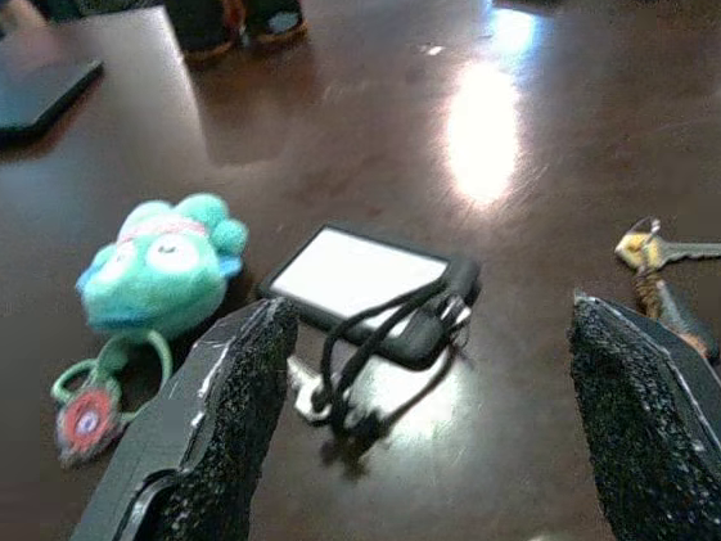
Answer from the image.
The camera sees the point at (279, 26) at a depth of 0.550 metres.
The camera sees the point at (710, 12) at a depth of 0.434 metres.
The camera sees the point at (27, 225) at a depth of 0.373 metres.
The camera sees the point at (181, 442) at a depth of 0.070 metres.
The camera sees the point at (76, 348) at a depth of 0.273 metres.
